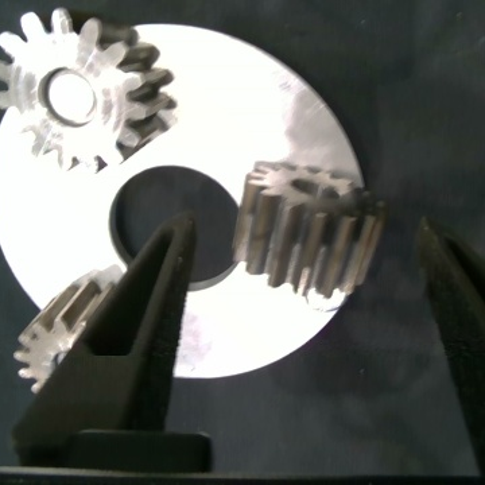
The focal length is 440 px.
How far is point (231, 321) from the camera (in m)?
0.175
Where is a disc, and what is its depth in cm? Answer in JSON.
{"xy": [241, 121], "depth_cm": 14.0}
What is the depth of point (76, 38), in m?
0.106
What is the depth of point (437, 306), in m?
0.110
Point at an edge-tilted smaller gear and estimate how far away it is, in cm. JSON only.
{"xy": [302, 243], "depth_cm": 11.6}
